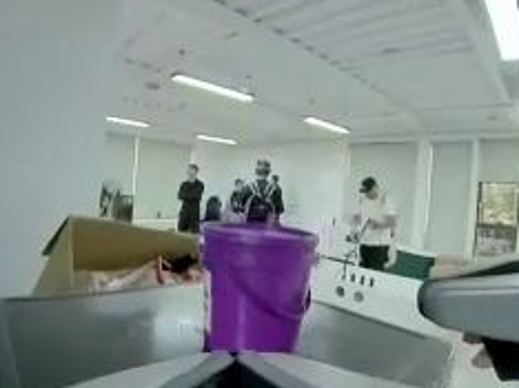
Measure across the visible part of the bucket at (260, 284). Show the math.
Real span ≈ 13.2 cm
Edge pixels: (207, 288), (309, 288)
Span in the image = 309 - 207 = 102 px
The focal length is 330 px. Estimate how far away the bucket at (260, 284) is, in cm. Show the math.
Depth = focal length * real span / span in the image = 330 * 13.2 / 102 = 42.7 cm
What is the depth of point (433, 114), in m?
4.577
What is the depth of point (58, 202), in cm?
143.6
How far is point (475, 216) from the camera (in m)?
4.930
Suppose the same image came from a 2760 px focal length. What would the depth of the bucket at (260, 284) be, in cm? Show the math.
Depth = focal length * real span / span in the image = 2760 * 13.2 / 102 = 357.2 cm
